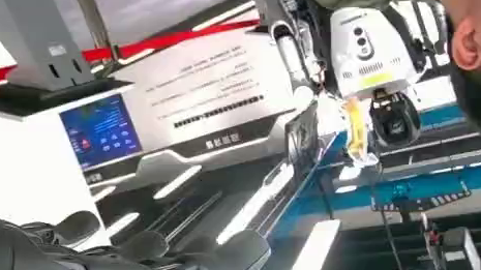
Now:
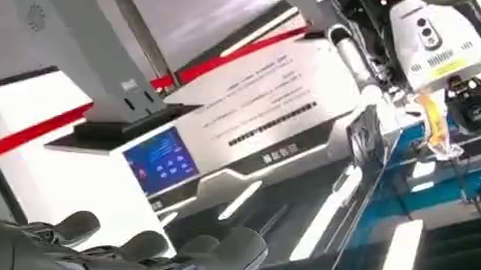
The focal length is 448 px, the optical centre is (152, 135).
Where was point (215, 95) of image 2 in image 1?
[167, 75]
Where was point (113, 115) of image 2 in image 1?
[35, 80]
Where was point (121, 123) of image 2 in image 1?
[42, 90]
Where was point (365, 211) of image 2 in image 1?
[290, 206]
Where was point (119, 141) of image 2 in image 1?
[35, 108]
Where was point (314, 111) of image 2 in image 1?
[260, 104]
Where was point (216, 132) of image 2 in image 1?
[163, 113]
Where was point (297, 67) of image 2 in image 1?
[249, 59]
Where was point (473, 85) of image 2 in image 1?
[396, 99]
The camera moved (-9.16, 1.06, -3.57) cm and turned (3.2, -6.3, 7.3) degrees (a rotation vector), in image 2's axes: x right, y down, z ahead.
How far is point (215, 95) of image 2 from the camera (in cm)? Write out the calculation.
Same point in image 1: (167, 75)
Lens distortion: small
With the camera's turn undone = (167, 75) rotated by (-3.2, 6.3, -7.3) degrees = (210, 95)
Shift in x = 210 - 215 = -5 px, too small to triangulate
Depth ≈ 782.8 cm
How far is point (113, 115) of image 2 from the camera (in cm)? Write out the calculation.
Same point in image 1: (35, 80)
Lens distortion: small
With the camera's turn undone = (35, 80) rotated by (-3.2, 6.3, -7.3) degrees = (82, 118)
Shift in x = 82 - 113 = -31 px
Pixels from centre = 82 - 152 = -70 px
Depth = (focal length · move right - pixels from centre · move ahead) / shift = (448 · (-9.16) - (-70) · (-3.57)) / (-31) = (-4103.68 - 249.9) / (-31) = -4353.58 / (-31) = 140.4 cm
